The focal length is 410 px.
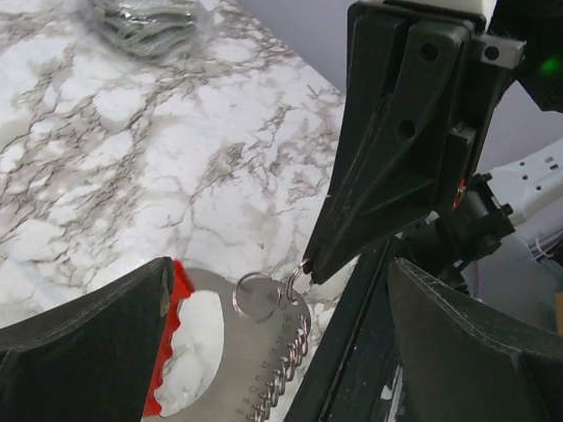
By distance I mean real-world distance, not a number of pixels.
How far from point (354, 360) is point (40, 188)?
1.131 ft

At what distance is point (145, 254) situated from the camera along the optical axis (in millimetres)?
376

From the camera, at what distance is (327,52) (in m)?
0.765

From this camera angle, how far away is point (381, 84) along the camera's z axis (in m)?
0.182

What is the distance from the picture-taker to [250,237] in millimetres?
449

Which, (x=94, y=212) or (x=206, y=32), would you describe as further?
(x=206, y=32)

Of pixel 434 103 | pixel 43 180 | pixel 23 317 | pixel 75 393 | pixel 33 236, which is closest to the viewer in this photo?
pixel 75 393

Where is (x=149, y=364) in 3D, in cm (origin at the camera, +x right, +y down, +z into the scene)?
(-4.1, 4.7, 12.6)

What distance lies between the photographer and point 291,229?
48.8cm

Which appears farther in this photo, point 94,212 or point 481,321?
point 94,212

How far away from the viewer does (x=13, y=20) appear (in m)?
0.454

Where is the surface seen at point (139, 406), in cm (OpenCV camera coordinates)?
(-4.1, 5.7, 11.8)

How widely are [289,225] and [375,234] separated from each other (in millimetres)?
281

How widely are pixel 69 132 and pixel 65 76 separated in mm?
81

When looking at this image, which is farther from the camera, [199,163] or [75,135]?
[199,163]

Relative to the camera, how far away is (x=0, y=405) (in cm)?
6.4

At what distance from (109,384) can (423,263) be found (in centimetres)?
50.4

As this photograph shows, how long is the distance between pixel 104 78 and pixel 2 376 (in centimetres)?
47.3

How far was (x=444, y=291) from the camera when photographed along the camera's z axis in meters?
0.106

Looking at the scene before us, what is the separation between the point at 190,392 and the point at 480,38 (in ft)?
1.023

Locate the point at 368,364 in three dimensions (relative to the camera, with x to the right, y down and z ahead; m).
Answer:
(0.094, 0.165, 0.433)

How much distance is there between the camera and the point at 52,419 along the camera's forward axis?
7.7cm

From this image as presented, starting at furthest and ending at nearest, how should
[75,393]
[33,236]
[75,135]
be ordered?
[75,135], [33,236], [75,393]
